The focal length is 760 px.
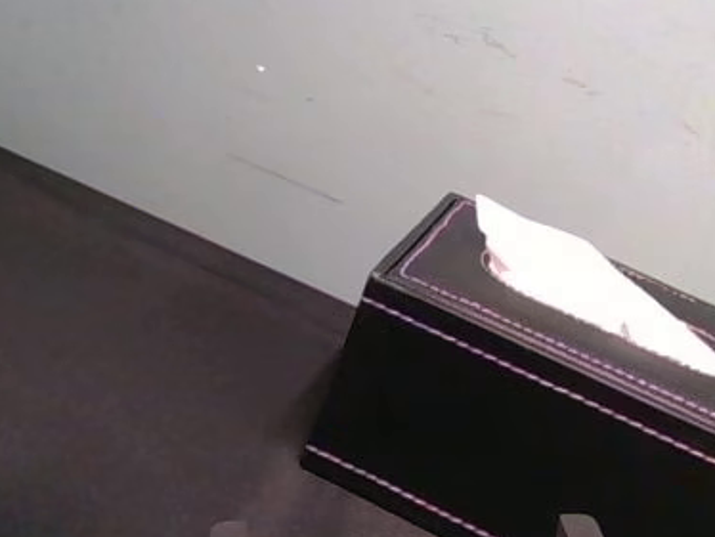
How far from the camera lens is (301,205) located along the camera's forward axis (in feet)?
2.36

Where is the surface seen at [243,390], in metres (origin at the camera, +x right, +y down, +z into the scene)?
(-0.052, 0.056, 0.343)

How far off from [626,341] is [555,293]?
3.2cm

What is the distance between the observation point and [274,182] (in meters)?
0.72

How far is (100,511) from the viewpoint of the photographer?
0.849 feet

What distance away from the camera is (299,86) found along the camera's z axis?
2.237 feet

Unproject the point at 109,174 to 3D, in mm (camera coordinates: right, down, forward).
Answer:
(-255, -96, 782)

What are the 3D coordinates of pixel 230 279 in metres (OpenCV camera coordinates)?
(-0.072, 0.007, 0.427)

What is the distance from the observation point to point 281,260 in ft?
2.45

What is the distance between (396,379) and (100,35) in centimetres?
58.6

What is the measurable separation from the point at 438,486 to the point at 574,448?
5.6cm

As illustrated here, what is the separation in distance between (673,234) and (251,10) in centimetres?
40.8

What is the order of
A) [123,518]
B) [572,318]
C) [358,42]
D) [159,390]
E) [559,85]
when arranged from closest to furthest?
1. [123,518]
2. [572,318]
3. [159,390]
4. [559,85]
5. [358,42]

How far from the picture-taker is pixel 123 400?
31.3cm

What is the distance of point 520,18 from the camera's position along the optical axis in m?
0.60

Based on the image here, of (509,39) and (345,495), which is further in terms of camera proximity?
(509,39)

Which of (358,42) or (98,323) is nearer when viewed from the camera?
(98,323)

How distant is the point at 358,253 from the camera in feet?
2.34

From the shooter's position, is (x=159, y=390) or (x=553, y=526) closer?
(x=553, y=526)

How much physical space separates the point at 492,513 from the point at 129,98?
594 millimetres

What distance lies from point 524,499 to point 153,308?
205mm

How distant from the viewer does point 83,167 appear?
2.589 ft

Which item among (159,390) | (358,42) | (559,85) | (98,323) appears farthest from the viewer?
(358,42)
